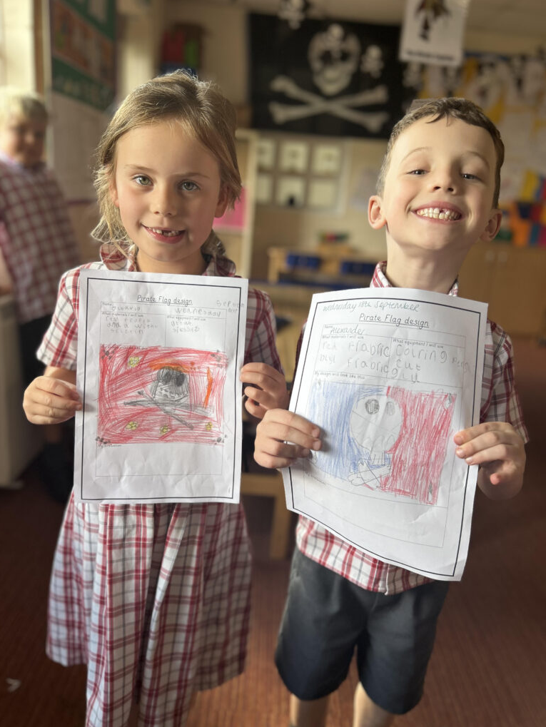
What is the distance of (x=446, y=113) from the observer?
651mm

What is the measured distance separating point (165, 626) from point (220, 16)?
207 inches

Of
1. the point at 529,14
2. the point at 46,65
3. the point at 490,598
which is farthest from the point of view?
the point at 529,14

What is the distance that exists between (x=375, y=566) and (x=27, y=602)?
1074 mm

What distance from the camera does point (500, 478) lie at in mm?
615

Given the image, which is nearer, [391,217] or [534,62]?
[391,217]

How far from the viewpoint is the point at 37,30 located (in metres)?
2.19

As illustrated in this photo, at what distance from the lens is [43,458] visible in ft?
6.48

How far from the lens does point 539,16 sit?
14.2 ft

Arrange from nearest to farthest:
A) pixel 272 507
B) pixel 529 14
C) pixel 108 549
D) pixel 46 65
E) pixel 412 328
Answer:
pixel 412 328, pixel 108 549, pixel 272 507, pixel 46 65, pixel 529 14

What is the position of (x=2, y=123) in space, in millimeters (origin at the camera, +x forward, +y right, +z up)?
(1763, -917, 815)

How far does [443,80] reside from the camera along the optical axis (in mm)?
4812

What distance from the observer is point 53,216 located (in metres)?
1.93

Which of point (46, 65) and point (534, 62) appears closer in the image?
point (46, 65)

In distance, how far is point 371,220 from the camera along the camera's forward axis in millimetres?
746

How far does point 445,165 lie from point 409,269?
0.43ft

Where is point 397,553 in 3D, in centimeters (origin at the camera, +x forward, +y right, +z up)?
(64, 15, -23)

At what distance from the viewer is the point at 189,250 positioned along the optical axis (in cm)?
70

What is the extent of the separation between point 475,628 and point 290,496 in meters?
1.01

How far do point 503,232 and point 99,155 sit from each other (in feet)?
16.4

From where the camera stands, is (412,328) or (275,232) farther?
(275,232)

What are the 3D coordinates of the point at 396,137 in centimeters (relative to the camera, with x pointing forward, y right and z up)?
(70, 17, 30)

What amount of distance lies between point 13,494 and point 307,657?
147cm
